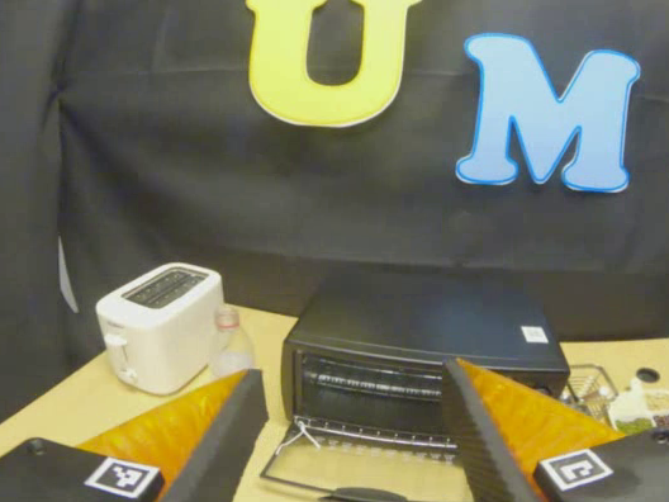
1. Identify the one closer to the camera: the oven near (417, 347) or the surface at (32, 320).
The oven near (417, 347)
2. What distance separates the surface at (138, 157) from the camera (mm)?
843mm
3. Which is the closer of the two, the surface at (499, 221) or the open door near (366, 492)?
The open door near (366, 492)
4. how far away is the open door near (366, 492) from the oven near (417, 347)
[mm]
228mm
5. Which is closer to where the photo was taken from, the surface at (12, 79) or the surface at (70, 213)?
The surface at (12, 79)
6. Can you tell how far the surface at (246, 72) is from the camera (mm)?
723mm
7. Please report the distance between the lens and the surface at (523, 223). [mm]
728mm
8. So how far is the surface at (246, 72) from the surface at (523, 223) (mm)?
649mm
